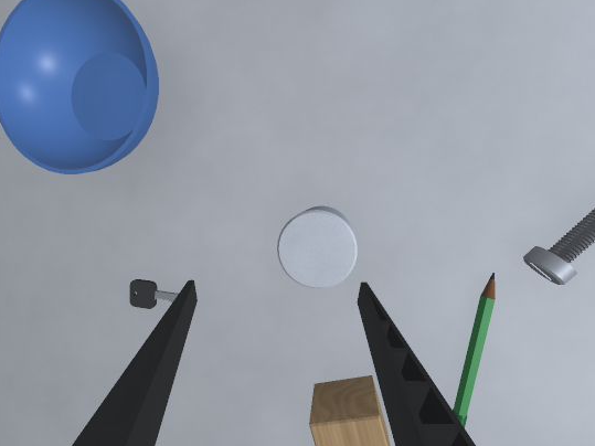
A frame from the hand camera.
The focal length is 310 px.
Q1. Is the block located at (351, 433) or the key located at (147, 294) the nearer one? Tell me briefly.
A1. The block, by the look of it.

Q2. Estimate how far the bolt located at (578, 239) lies from the cylinder located at (317, 247) in the physical scene. Answer in a sentence.
A2. It's about 145 mm.

Q3. the depth at the cylinder located at (317, 247)? Tell me briefly.
A3. 161 mm.

Q4. which one is more distant the bowl located at (74, 77) or the bolt located at (578, 239)
Tell me briefly.
A4. Farther: the bowl

